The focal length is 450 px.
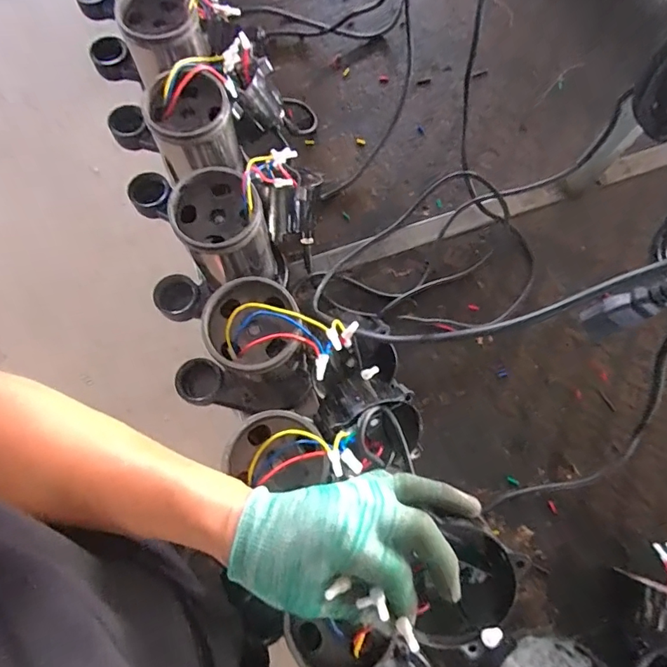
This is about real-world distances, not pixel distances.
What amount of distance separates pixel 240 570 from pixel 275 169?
16.70 inches

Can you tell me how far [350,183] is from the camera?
665 millimetres

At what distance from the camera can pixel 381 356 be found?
53.8cm

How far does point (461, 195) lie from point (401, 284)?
168 mm

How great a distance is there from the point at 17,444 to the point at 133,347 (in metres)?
2.005

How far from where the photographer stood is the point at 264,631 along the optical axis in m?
0.480

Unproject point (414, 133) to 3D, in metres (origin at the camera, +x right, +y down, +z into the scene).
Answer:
(0.124, -0.307, 0.697)

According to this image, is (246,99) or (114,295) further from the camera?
(114,295)

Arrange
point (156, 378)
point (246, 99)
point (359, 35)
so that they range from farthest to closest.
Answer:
point (156, 378) → point (359, 35) → point (246, 99)

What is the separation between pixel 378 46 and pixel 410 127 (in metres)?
0.166

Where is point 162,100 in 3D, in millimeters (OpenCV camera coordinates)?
(-191, -260, 506)

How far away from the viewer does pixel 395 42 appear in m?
0.744

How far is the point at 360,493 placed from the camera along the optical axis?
32.2cm

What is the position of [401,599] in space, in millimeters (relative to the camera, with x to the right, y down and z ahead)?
(45, 174, 298)

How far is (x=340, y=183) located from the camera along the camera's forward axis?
0.664 m

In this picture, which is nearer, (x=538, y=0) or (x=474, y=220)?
(x=474, y=220)

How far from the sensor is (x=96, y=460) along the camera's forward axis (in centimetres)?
30.6

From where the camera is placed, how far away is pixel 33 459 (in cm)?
30.5

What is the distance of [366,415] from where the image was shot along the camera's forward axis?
1.339ft

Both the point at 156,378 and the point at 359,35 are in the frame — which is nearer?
the point at 359,35

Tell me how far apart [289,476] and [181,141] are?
36.0 centimetres

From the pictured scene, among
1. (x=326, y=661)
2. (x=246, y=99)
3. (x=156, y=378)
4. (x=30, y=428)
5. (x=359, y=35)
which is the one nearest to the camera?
(x=30, y=428)

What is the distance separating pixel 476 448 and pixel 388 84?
56.5 cm
